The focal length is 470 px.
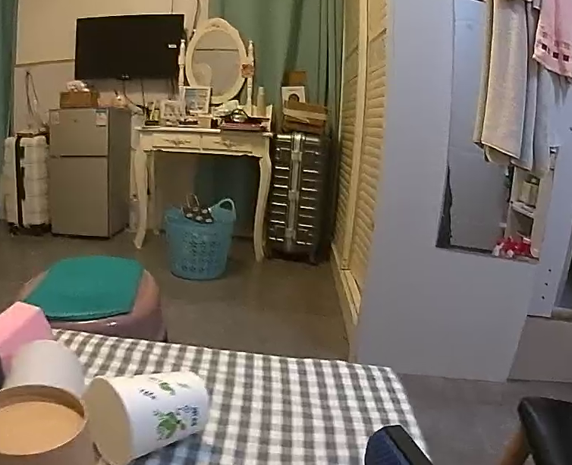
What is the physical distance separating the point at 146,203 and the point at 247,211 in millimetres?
608

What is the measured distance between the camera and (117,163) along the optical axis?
2743mm

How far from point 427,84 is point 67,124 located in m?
2.119

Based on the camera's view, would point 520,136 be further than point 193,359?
Yes

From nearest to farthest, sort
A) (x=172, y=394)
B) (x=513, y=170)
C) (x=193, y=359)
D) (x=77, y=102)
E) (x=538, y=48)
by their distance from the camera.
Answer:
(x=172, y=394), (x=193, y=359), (x=538, y=48), (x=513, y=170), (x=77, y=102)

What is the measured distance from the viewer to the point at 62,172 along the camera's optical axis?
261.0 cm

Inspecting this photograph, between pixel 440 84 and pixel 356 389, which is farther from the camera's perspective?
pixel 440 84

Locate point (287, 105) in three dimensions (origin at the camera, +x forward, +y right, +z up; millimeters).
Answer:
(2580, 31, 710)

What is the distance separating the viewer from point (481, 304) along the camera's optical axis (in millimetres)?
1469

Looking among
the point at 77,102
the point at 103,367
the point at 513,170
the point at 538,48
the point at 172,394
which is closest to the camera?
the point at 172,394

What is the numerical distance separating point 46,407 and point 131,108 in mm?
2881

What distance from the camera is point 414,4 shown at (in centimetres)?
126.3

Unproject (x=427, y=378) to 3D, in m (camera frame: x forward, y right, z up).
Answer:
(1.527, 0.510, -0.484)

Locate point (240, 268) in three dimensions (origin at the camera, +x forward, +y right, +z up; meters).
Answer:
(2.455, -0.241, -0.187)

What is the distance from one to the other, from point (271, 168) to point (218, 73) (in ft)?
2.465

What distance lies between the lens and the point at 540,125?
1.276 metres

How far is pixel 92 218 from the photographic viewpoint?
106.29 inches

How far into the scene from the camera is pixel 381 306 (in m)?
1.481

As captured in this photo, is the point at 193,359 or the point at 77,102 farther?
the point at 77,102

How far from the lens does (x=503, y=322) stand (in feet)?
4.858

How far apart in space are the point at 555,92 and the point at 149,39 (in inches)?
93.71

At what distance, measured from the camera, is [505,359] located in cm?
151.7

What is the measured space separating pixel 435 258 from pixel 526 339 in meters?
0.501
